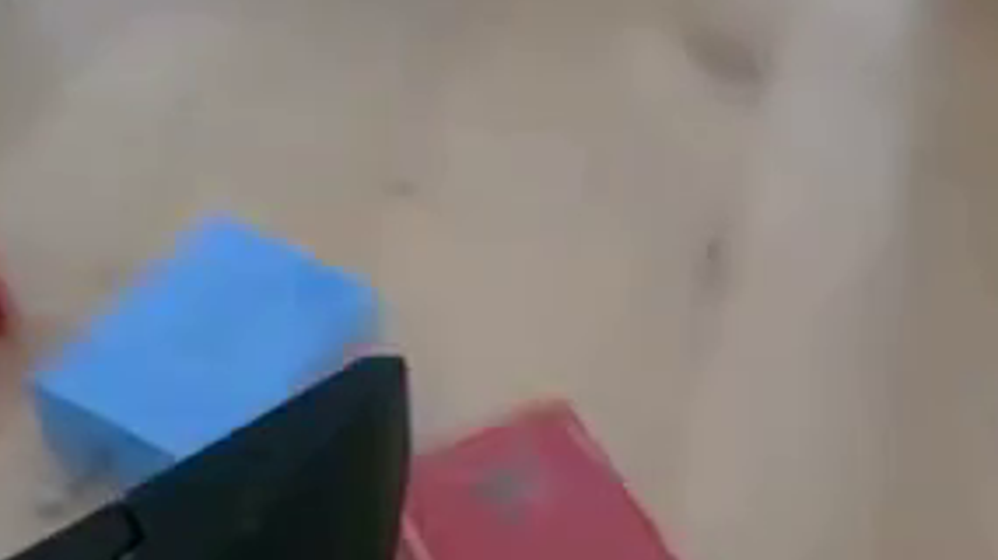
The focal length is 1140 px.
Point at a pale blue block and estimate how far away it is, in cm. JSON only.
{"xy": [239, 320], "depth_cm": 23.6}
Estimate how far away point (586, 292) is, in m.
0.294
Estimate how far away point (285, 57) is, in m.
0.338
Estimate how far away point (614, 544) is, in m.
0.215
